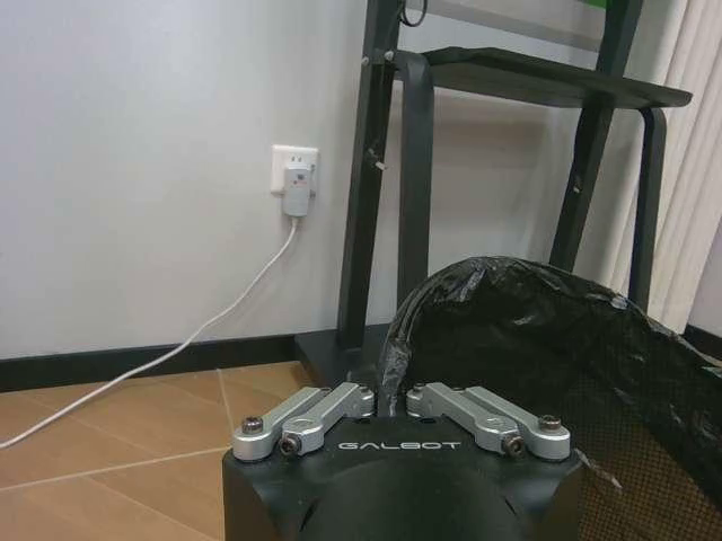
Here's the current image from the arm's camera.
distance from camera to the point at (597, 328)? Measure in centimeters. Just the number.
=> 26.8
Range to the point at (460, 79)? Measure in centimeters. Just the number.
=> 68.1
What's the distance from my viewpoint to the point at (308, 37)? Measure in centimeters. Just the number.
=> 74.3
